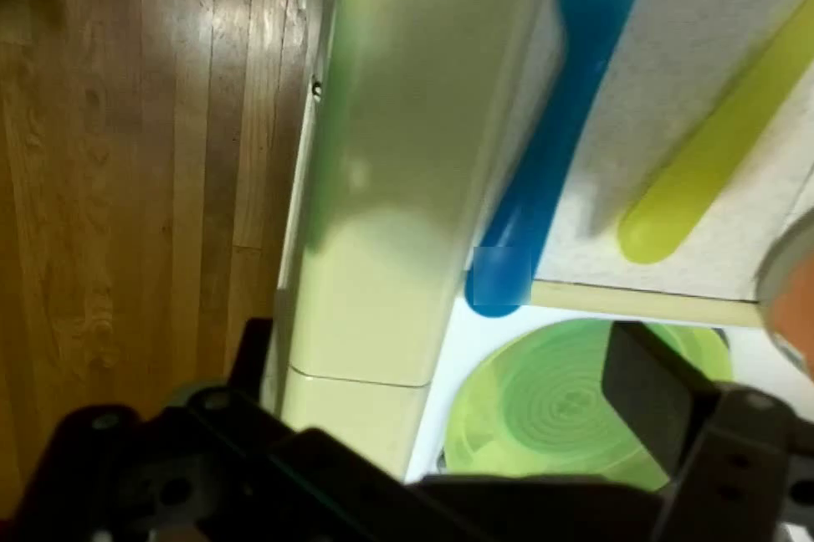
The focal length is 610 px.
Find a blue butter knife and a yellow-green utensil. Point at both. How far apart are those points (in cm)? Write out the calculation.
Blue butter knife: pixel (553, 140), depth ≈ 19.2 cm
Yellow-green utensil: pixel (721, 158), depth ≈ 19.8 cm
Offset in the image plane ≈ 5.7 cm
Depth offset = 19.8 - 19.2 = 0.6 cm
Straight-line distance = √(offset in the image plane² + depth offset²) = √(5.7² + 0.6²) = 5.7 cm
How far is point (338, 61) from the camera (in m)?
0.176
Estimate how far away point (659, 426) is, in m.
0.135
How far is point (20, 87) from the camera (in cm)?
104.0
